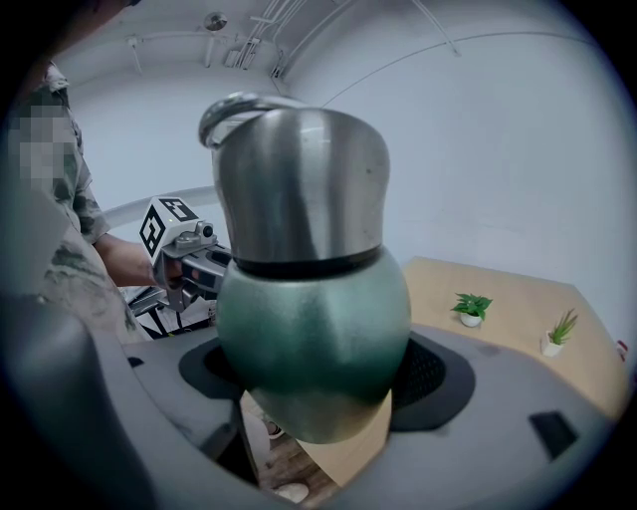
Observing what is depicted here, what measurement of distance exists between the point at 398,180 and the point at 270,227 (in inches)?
44.38

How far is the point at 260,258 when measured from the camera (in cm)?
8.6

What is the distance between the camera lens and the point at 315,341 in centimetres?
7.4

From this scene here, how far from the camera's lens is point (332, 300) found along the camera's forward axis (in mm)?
80

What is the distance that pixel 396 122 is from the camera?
77.5 centimetres

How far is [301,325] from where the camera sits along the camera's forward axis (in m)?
0.076

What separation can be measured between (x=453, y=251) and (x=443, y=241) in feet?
0.289

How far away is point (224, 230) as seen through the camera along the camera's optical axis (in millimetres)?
1524

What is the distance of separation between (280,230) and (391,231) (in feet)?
3.743

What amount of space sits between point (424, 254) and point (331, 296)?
1075 millimetres

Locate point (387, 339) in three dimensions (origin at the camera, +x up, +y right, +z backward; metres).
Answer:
(-0.054, 0.043, -0.082)

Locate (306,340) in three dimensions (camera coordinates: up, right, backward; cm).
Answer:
(-4.7, -0.7, -7.4)

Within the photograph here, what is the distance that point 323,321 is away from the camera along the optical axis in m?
0.077

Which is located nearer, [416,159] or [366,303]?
[366,303]

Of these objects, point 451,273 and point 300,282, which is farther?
point 451,273

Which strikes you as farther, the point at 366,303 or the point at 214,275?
the point at 214,275

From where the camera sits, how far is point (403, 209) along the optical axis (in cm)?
94.8
